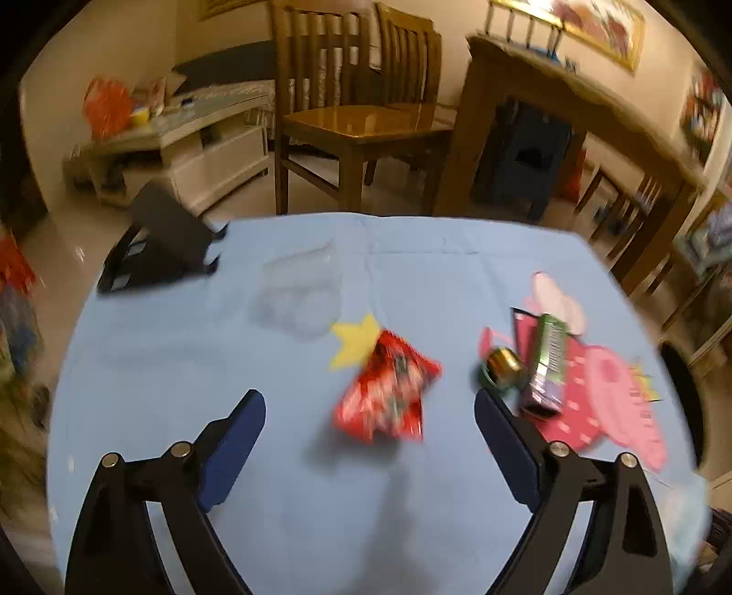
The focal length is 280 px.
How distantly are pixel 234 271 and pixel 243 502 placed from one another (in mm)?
171

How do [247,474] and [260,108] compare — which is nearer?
[247,474]

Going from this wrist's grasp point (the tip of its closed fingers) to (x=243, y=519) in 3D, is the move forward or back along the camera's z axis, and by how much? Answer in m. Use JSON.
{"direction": "back", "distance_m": 0.024}

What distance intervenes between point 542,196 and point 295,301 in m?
1.428

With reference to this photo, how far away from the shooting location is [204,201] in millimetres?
948

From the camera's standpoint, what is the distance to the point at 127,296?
0.597 feet

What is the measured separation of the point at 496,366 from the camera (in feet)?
0.533

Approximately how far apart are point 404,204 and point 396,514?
118.5 centimetres

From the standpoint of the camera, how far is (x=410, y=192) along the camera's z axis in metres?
1.219

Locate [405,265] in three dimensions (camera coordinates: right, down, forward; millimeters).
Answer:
(31, -43, 230)

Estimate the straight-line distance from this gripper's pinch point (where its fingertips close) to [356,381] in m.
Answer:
0.010

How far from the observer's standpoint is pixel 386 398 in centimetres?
13.4

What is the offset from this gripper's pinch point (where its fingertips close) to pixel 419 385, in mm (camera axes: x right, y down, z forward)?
(28, 2, 15)

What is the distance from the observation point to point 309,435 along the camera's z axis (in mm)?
142

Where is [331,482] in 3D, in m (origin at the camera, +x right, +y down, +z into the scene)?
(-0.019, 0.087, 0.127)

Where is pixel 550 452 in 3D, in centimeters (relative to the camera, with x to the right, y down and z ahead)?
(5.4, 4.0, 6.3)

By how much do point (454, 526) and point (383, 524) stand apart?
0.039 m

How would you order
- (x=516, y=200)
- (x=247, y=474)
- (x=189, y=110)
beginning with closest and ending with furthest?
(x=247, y=474) → (x=189, y=110) → (x=516, y=200)

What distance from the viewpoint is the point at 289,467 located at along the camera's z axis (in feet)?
0.425

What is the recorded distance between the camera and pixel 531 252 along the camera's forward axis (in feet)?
0.871

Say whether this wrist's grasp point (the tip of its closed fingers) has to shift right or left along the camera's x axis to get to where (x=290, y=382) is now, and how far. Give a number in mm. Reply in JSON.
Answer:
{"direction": "left", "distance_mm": 46}

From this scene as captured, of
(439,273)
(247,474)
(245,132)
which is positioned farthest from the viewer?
(245,132)

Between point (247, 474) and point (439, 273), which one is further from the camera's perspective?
point (439, 273)

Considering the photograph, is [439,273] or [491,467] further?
[439,273]

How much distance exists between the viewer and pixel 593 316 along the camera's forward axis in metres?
0.223

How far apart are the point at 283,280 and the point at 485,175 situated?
133.8 cm

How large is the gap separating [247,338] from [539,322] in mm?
213
